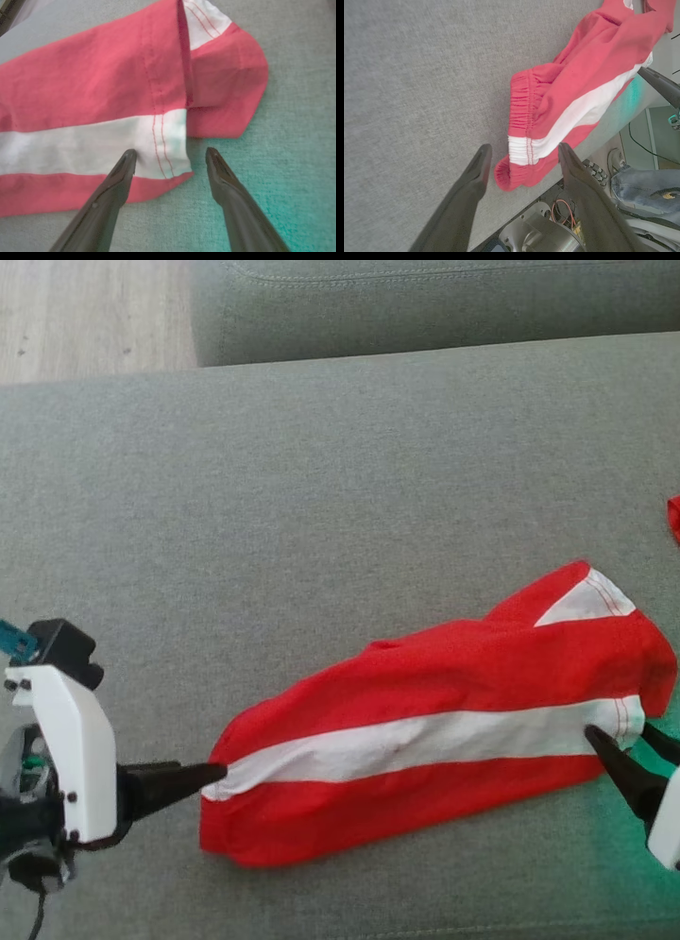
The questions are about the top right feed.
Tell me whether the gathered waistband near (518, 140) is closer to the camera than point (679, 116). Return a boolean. true
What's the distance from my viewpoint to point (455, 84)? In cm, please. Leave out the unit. 13.3
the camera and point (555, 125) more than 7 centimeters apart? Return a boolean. true
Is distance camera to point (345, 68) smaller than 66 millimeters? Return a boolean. false
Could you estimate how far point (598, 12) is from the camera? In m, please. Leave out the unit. 0.147
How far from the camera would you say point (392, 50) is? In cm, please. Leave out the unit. 11.3
